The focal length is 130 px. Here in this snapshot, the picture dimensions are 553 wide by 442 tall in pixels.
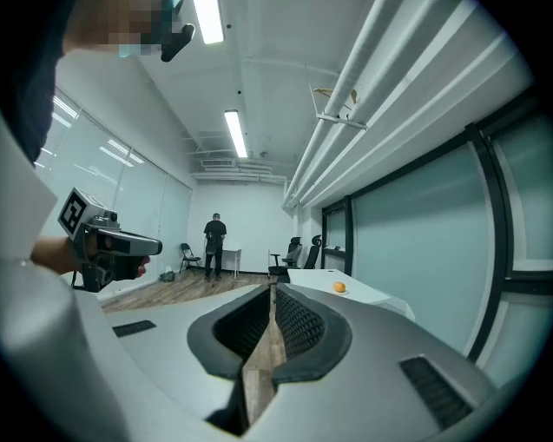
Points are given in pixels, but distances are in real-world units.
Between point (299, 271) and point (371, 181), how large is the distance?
1.354 m

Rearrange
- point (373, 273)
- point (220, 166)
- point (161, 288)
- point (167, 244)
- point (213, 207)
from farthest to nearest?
point (213, 207), point (220, 166), point (167, 244), point (161, 288), point (373, 273)

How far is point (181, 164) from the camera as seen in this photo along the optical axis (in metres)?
2.830

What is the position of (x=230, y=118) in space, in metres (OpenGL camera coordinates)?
(-0.698, 1.556, -1.626)

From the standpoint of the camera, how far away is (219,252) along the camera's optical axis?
295.9 cm

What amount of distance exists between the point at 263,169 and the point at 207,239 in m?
2.361

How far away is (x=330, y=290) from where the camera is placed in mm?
873

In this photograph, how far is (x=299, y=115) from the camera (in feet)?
6.741

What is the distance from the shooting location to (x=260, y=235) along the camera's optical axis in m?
3.752

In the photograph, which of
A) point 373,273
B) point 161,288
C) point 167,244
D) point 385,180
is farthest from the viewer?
point 167,244

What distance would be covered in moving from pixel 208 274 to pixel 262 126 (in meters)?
3.534

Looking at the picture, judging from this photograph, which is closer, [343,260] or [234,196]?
[343,260]

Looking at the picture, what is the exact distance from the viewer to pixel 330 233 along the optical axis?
2594mm

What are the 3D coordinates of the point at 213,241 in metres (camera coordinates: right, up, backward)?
(-1.454, -0.488, -2.865)

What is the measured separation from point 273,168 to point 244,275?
10.571 feet

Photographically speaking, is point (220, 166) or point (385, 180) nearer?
point (385, 180)

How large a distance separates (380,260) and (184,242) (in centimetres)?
428.6

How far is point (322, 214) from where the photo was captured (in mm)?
2784

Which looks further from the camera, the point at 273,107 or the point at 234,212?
the point at 234,212

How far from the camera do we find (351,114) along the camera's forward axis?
745 mm

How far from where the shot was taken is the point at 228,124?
1.752 metres

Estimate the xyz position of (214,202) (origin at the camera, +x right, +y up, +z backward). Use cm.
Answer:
(-185.6, 54.7, -371.1)

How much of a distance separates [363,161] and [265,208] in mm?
3000
